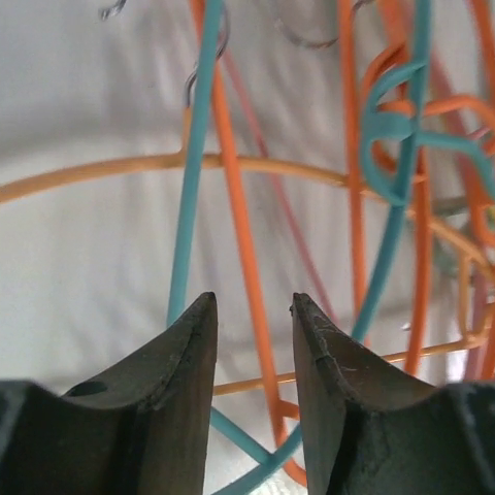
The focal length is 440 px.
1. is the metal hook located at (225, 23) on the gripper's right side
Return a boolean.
False
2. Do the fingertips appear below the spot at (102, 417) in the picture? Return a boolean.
False
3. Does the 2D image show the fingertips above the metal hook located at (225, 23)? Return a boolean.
False
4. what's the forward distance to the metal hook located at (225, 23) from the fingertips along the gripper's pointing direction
14.3cm
